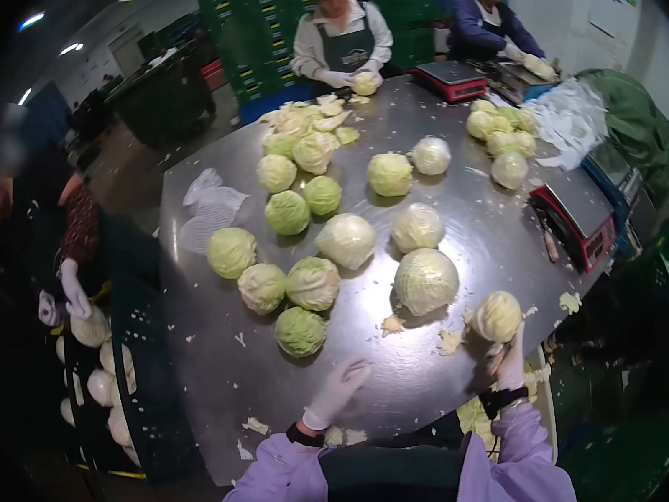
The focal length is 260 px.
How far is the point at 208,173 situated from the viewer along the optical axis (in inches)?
35.16

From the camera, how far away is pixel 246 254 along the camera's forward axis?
639 mm

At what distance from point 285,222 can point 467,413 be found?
2.925 feet

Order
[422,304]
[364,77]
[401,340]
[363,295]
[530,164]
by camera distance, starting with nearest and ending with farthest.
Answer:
1. [422,304]
2. [401,340]
3. [363,295]
4. [530,164]
5. [364,77]

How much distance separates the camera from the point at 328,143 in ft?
2.50

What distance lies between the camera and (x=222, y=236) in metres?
0.61

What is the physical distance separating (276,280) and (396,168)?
1.375 ft

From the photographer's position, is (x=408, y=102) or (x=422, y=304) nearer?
(x=422, y=304)

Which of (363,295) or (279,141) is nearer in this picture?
(363,295)

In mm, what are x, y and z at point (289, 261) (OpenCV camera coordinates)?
(-126, 30, 707)

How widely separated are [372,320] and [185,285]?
0.58 m

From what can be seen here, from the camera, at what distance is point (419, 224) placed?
0.55 m

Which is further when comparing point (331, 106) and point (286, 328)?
point (331, 106)

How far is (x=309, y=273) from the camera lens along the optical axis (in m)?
0.53

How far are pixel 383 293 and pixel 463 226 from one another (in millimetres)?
302

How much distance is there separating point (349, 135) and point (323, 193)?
13.87 inches

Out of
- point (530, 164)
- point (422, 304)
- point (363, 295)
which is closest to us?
point (422, 304)

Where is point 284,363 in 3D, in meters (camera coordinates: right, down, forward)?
(-0.124, 0.271, 0.570)

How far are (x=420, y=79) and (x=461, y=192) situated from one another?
69.8 centimetres

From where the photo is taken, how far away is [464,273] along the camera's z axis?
61.3cm

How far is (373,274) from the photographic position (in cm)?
65.4

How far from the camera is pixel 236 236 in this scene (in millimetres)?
624

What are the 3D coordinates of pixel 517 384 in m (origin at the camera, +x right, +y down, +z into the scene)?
(0.342, 0.258, 0.347)
